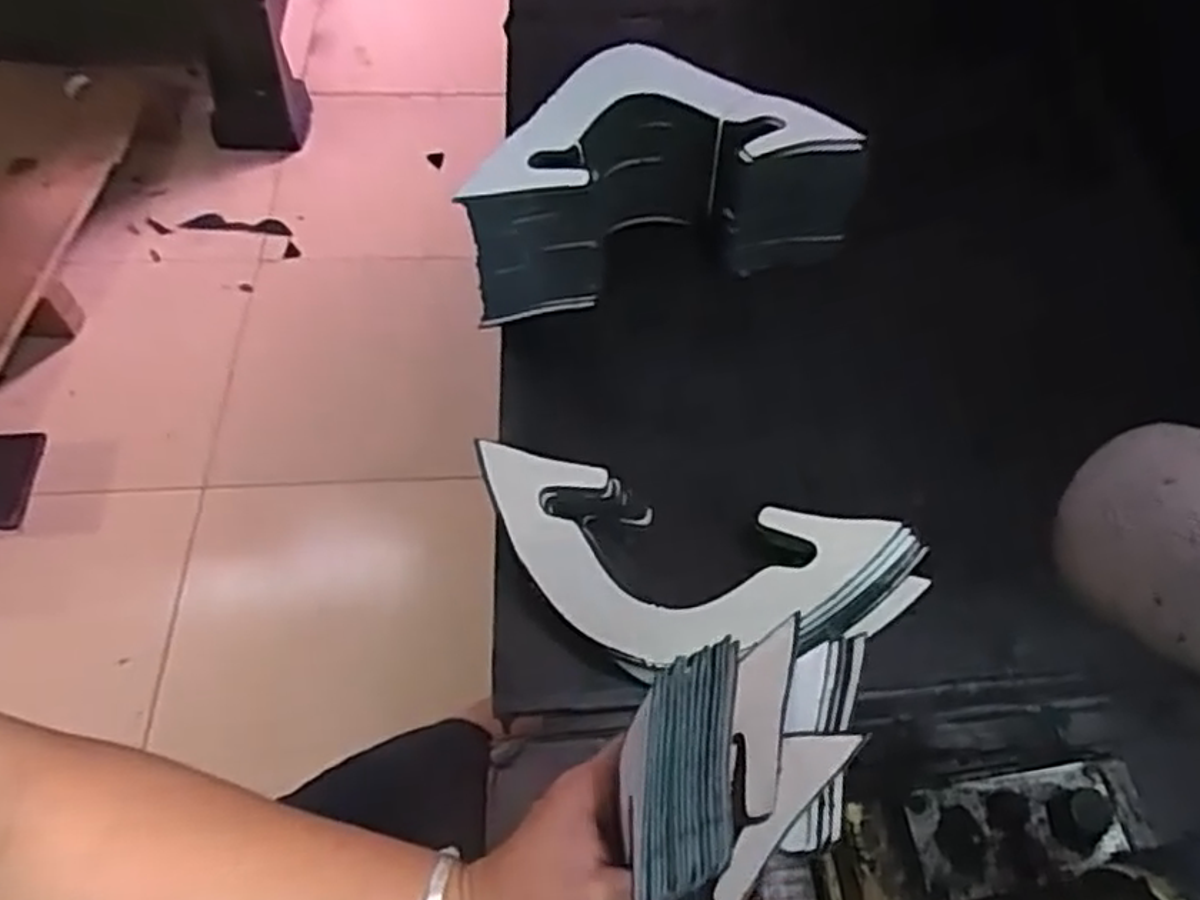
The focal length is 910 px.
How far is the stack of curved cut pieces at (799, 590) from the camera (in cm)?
54.2
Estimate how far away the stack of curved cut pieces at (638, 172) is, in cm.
67.2
